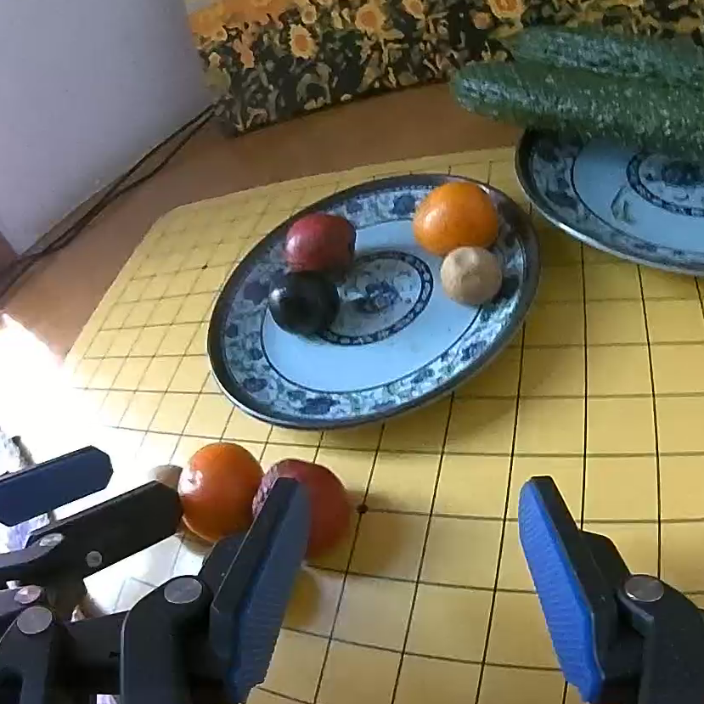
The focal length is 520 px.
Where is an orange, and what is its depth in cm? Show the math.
Location: (456, 215)
Opposite edges: (413, 224), (495, 210)
Size in the image = √((495 − 413)² + (224 − 210)²) = 83 px
Physical size ≈ 3.5 cm
Distance from the camera = focal length × physical size ÷ size in the image = 520 × 3.5 ÷ 83 = 21.9 cm
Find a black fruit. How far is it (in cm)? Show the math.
Location: (305, 303)
Opposite edges: (267, 303), (339, 303)
Size in the image = 339 − 267 = 72 px
Physical size ≈ 3.0 cm
Distance from the camera = focal length × physical size ÷ size in the image = 520 × 3.0 ÷ 72 = 21.7 cm
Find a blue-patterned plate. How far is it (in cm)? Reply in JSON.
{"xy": [399, 346], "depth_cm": 20.6}
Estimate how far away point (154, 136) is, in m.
0.496
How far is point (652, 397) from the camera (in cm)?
16.5
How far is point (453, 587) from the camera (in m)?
0.145
